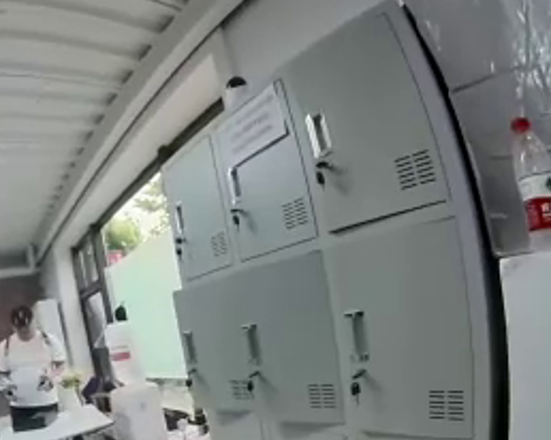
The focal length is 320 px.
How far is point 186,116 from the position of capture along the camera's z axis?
7.520 ft

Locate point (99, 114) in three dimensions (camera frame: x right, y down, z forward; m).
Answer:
(-1.300, -0.900, 2.396)

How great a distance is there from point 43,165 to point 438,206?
10.552 ft

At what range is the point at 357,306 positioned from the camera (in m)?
0.69

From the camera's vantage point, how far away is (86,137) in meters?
2.60

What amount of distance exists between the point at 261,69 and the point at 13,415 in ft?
8.62

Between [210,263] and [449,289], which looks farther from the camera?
[210,263]

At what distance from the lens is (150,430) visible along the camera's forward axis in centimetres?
180.3

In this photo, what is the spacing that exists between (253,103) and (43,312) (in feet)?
13.52

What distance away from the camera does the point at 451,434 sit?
1.702ft

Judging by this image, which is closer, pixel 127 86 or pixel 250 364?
pixel 250 364

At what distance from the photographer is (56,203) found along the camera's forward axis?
3306mm

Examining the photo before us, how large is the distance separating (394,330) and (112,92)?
241.6 centimetres

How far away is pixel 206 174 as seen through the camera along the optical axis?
41.52 inches

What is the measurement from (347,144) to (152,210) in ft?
8.36

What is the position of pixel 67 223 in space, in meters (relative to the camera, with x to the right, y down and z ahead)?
(-2.383, -0.109, 3.396)

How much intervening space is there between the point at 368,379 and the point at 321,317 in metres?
0.18

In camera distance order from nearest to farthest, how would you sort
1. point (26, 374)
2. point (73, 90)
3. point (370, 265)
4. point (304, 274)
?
1. point (370, 265)
2. point (304, 274)
3. point (26, 374)
4. point (73, 90)

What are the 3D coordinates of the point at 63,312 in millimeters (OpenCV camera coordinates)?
(-2788, 1056, 3570)

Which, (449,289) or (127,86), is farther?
(127,86)

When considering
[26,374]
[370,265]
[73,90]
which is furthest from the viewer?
[73,90]

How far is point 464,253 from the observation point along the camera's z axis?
57.4 centimetres

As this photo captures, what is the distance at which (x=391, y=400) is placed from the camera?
1.992ft
